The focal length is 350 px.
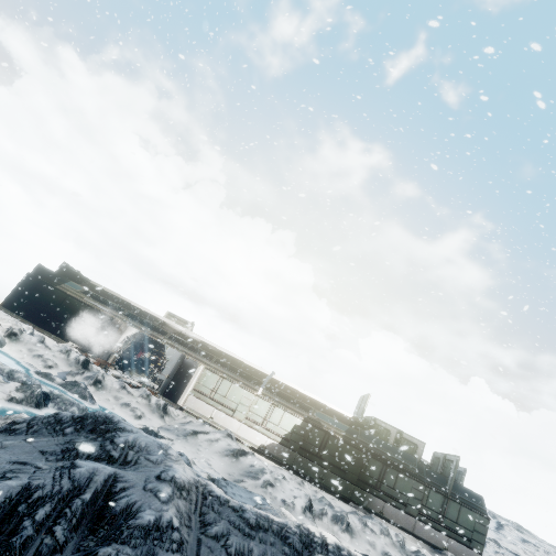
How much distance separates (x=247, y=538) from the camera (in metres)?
5.65

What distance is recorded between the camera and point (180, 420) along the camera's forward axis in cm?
1931

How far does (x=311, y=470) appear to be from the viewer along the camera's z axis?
1975cm

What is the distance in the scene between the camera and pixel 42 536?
13.8 ft

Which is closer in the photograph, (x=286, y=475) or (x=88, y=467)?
(x=88, y=467)

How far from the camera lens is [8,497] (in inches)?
176

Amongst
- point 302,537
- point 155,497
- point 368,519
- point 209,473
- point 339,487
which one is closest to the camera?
point 155,497

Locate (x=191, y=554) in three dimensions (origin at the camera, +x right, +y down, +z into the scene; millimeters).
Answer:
(-1247, 3992, 5004)

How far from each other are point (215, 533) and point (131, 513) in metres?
1.43

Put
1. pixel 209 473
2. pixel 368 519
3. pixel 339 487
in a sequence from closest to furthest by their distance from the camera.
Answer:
1. pixel 209 473
2. pixel 368 519
3. pixel 339 487

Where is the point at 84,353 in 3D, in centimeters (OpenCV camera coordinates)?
(-1171, 471, 2135)

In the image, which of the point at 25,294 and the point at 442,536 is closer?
the point at 442,536

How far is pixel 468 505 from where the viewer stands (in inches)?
759

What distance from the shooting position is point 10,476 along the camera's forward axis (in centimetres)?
490

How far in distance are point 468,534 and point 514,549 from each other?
17.0 meters

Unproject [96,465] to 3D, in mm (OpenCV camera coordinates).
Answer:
(-2841, 2958, 5496)

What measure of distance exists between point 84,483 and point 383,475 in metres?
19.0

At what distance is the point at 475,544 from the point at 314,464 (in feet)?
30.3

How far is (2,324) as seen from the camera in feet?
59.5

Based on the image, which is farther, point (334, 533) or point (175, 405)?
point (175, 405)

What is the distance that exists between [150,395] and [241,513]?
1385 centimetres

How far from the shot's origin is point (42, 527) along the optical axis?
430 cm

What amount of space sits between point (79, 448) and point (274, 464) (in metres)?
15.9
